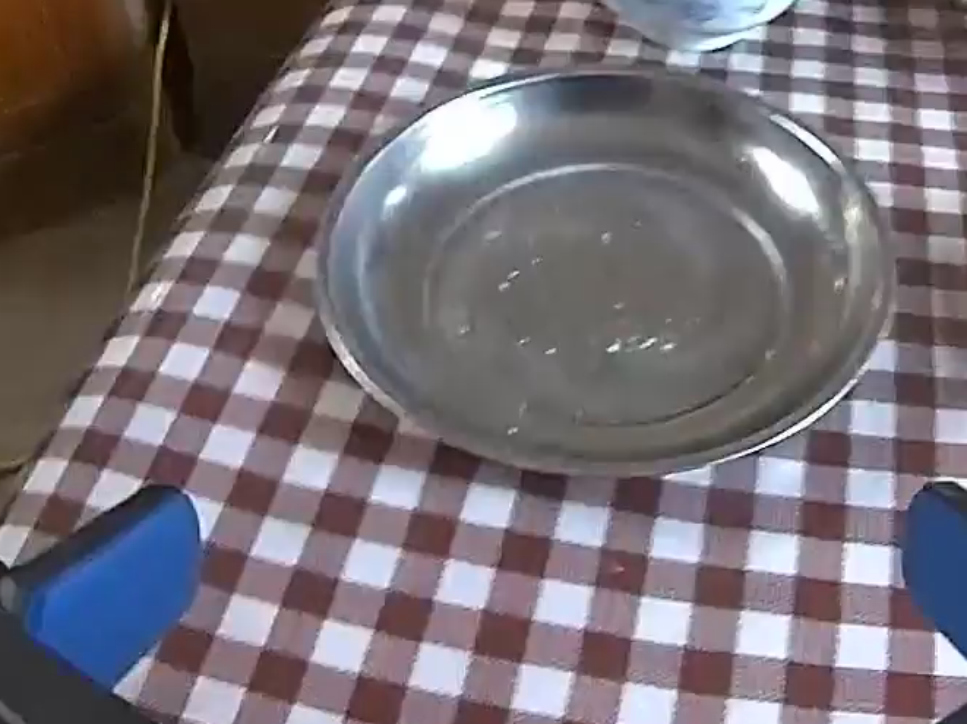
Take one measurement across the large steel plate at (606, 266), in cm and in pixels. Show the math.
Real span ≈ 21.1 cm
Opposite edges: (315, 270), (890, 270)
Span in the image = 890 - 315 = 575 px
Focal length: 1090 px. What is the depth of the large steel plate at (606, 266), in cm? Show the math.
Depth = focal length * real span / span in the image = 1090 * 21.1 / 575 = 40.0 cm
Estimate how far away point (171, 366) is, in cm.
38.2
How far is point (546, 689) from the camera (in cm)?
30.0
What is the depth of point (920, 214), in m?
0.447
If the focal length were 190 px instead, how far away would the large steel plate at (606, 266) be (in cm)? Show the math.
Depth = focal length * real span / span in the image = 190 * 21.1 / 575 = 7.0 cm
